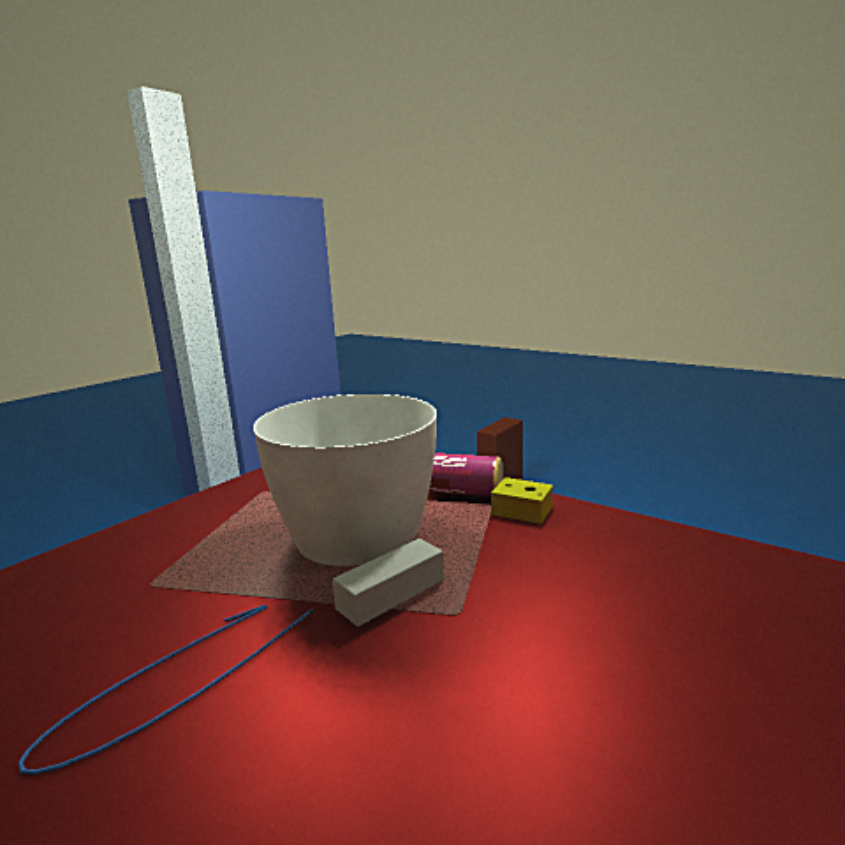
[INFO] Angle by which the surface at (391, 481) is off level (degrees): 82
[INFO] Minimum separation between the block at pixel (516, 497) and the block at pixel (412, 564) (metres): 0.176
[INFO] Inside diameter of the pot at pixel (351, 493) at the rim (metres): 0.241
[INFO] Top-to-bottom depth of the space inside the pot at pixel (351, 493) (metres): 0.178
